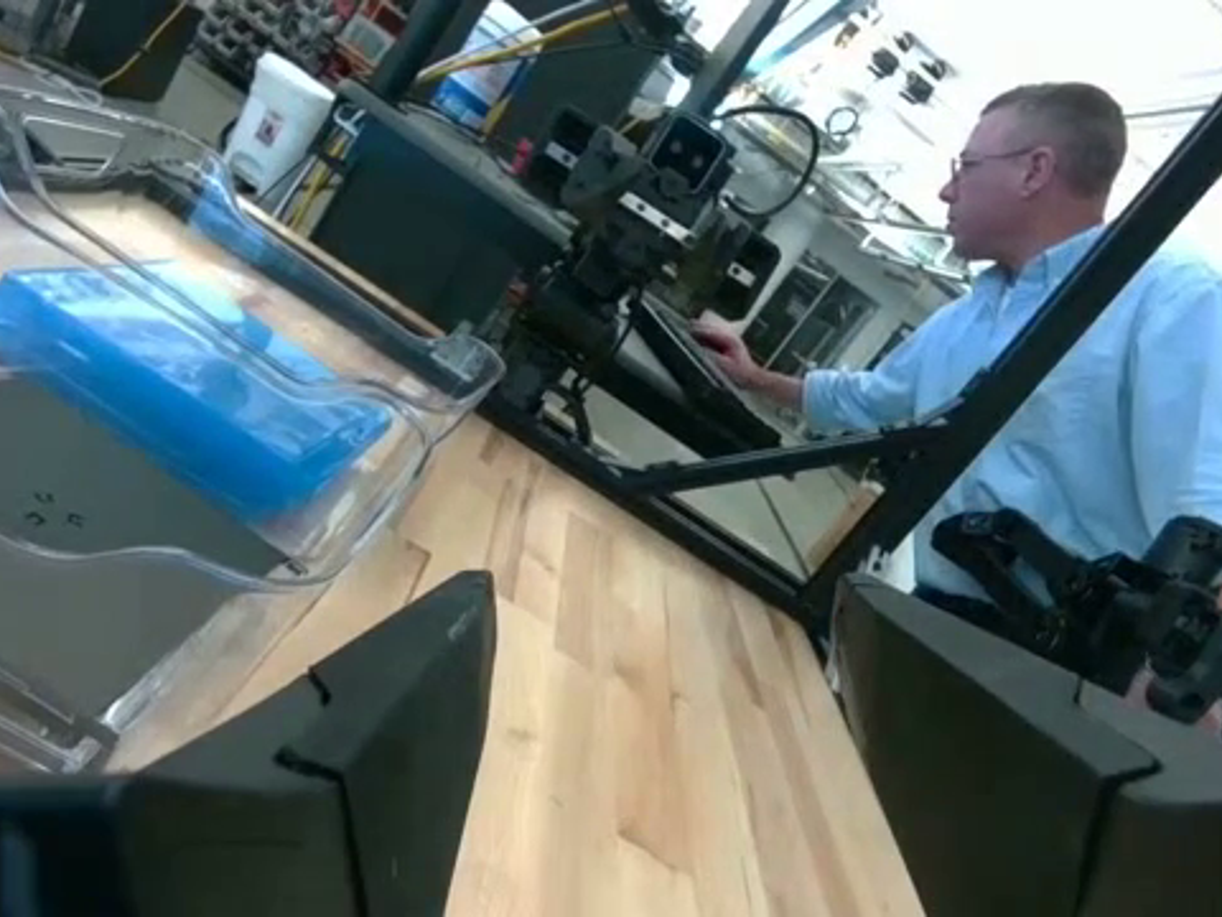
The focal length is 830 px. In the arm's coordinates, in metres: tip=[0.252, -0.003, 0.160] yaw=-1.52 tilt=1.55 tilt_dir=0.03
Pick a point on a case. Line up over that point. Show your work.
Case: at (115, 419)
Where the gripper would land: below the picture
Offset right in the picture ≈ -0.136 m
Offset up in the picture ≈ 0.202 m
Picture right, in the arm's axes = (cos(yaw), sin(yaw)) = (cos(-1.52), sin(-1.52)) = (0.051, -0.999)
Picture up, in the arm's axes = (-sin(yaw), cos(yaw)) = (0.999, 0.051)
Move = offset right × picture right + offset up × picture up = -0.136 × (0.051, -0.999) + 0.202 × (0.999, 0.051) = (0.195, 0.146) m
New position = tip + move = (0.252, -0.003) + (0.195, 0.146) = (0.447, 0.143) m
Distance to move = √(0.195² + 0.146²) = 0.244 m
Lined up before moving (within 0.02 m)? 0.244 ≥ 0.02, so no
